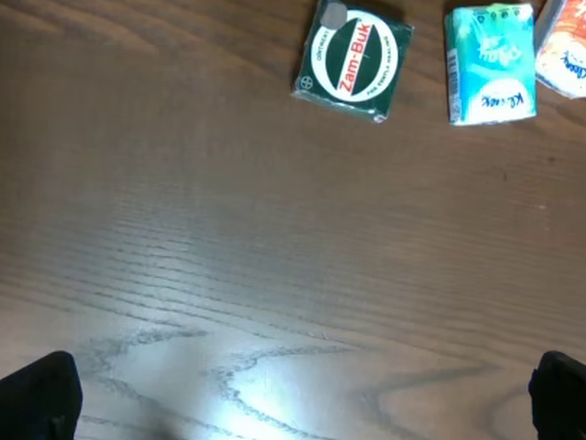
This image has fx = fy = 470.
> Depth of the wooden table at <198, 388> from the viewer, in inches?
The camera is 13.4 in from the wooden table at <198, 388>.
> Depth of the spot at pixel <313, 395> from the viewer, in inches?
The camera is 13.8 in from the spot at pixel <313, 395>.
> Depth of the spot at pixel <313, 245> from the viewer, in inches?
The camera is 13.1 in from the spot at pixel <313, 245>.
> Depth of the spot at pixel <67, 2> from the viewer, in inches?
The camera is 11.6 in from the spot at pixel <67, 2>.
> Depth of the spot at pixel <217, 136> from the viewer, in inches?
The camera is 12.4 in from the spot at pixel <217, 136>.
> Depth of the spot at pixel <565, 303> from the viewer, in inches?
The camera is 14.2 in from the spot at pixel <565, 303>.
